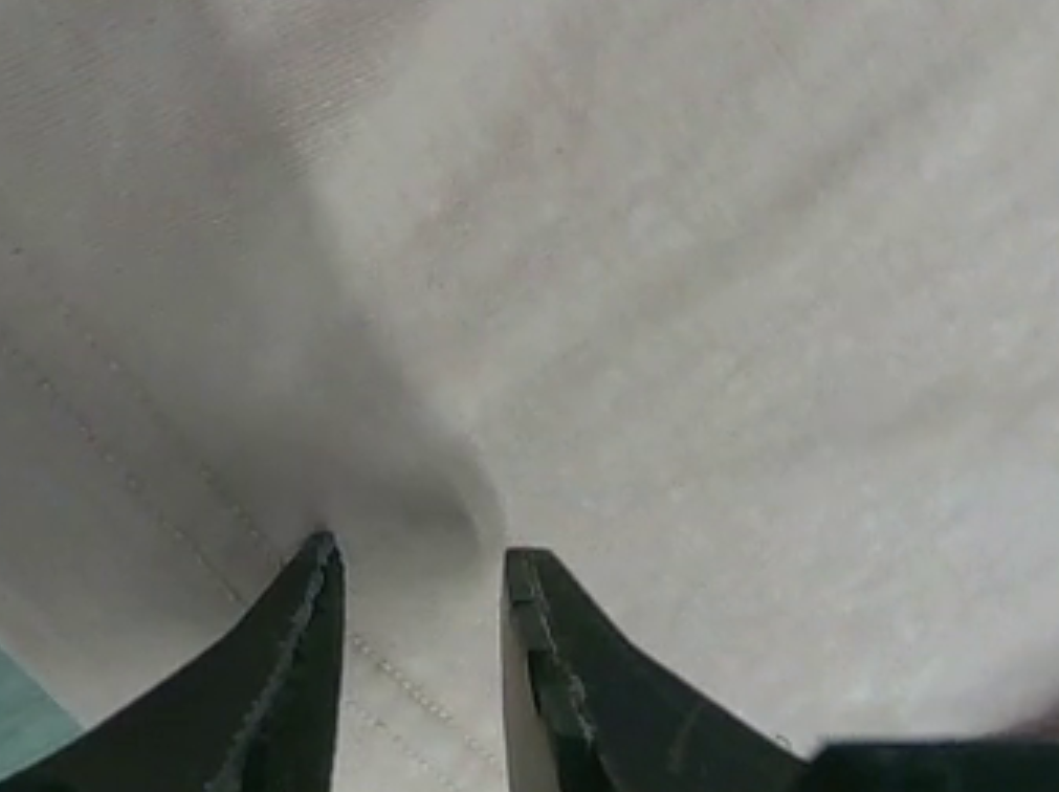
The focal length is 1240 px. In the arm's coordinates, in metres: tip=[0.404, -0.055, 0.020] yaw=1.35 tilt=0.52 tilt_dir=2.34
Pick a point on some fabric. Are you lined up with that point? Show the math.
Fabric: pixel (806, 139)
Spot straight below the gripper: (418, 547)
Error right in the image: about 0.047 m
Error up in the image: about 0.047 m
Image right, in the arm's axes = (cos(yaw), sin(yaw)) = (cos(1.35), sin(1.35)) = (0.219, 0.976)
Image up, in the arm's axes = (-sin(yaw), cos(yaw)) = (-0.976, 0.219)
Move = error right * image right + error up * image up = 0.047 * (0.219, 0.976) + 0.047 * (-0.976, 0.219) = (-0.036, 0.056) m
Goal = tip + move = (0.404, -0.055) + (-0.036, 0.056) = (0.368, 0.001) m
Distance to move = sqrt((-0.036)^2 + 0.056^2) = 0.067 m
Lined up (within 0.02 m)? 0.067 >= 0.02, so no
